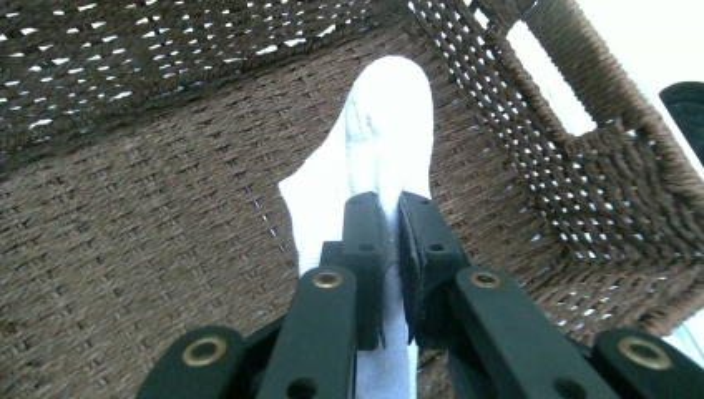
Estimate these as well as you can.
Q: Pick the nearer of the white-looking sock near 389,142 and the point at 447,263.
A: the point at 447,263
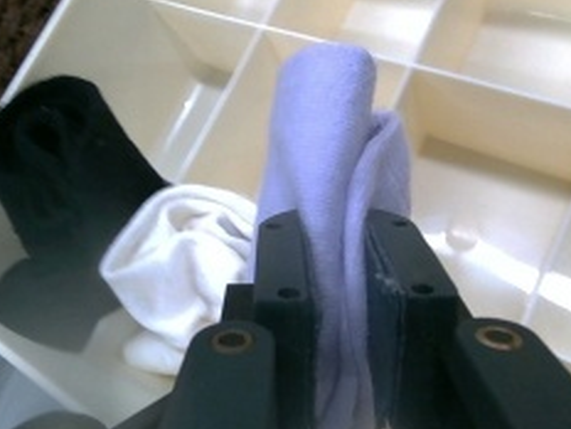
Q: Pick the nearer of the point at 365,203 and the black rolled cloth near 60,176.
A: the point at 365,203
